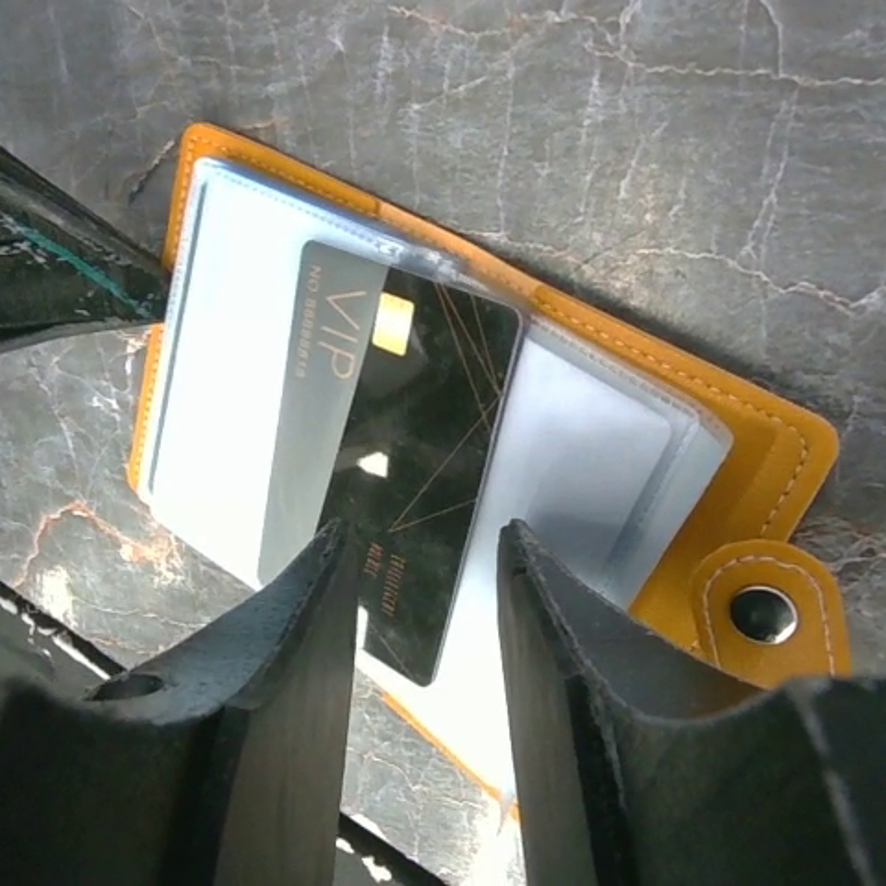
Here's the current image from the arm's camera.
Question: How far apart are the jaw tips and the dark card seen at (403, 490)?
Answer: 0.018 m.

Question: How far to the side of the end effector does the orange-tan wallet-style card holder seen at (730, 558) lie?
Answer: Right: 0.048 m.

